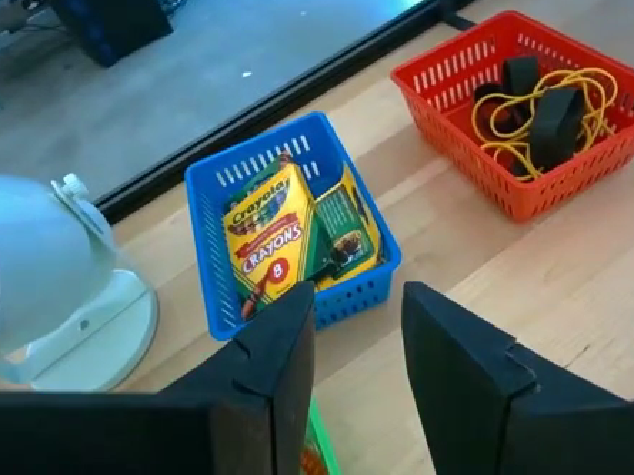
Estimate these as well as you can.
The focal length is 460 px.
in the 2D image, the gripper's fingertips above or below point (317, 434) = above
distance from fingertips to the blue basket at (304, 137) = 258mm
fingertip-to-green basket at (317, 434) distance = 123mm
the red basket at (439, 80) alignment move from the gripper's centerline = 88mm to the right; 37mm up
